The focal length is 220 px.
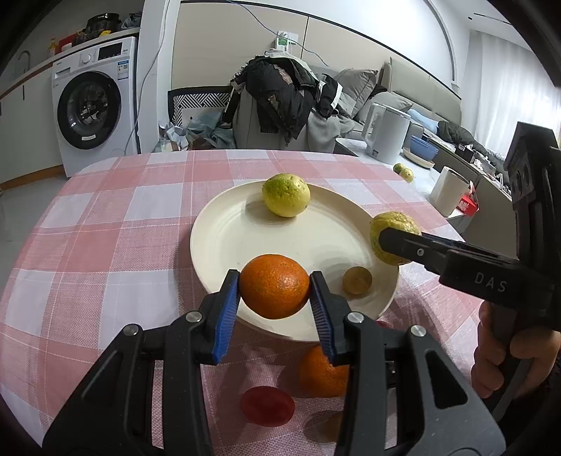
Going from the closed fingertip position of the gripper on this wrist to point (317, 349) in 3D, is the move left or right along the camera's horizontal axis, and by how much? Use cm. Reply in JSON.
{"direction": "right", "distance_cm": 2.8}

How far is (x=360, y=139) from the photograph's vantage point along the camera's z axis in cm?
121.5

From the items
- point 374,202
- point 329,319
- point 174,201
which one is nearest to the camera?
point 329,319

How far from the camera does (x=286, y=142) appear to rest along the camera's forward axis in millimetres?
1084

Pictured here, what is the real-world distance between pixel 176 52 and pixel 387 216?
1.905 meters

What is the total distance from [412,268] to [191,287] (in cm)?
24.2

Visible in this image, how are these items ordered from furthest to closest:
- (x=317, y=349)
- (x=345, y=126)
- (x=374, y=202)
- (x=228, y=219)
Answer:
(x=345, y=126), (x=374, y=202), (x=228, y=219), (x=317, y=349)

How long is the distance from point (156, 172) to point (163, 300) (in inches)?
8.96

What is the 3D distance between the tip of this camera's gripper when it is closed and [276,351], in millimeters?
62

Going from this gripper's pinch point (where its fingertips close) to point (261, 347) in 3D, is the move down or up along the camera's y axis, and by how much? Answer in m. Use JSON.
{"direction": "down", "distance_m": 0.058}

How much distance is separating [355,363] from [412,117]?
2.479 meters

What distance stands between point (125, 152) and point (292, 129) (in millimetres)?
1024

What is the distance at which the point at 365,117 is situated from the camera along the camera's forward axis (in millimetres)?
1374

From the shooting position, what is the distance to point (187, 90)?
1407 millimetres

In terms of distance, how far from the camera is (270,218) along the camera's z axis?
24.4cm

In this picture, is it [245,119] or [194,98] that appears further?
[194,98]

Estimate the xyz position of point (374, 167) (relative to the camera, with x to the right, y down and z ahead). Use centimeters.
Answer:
(23.0, -11.9, 44.3)

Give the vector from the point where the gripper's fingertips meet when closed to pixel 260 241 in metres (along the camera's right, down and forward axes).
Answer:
(-0.013, -0.013, 0.084)

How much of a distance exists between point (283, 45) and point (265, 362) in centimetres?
197.7

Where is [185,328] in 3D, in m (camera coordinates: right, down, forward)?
(-0.033, 0.041, 0.068)

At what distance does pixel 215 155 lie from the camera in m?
0.367

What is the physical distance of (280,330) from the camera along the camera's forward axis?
0.142 metres

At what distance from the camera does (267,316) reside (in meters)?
0.106

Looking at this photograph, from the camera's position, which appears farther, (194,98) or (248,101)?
(194,98)

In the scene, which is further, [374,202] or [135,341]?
[374,202]

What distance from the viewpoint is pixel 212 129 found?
5.041 ft

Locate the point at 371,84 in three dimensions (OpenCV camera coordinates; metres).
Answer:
(0.723, -1.002, 1.240)
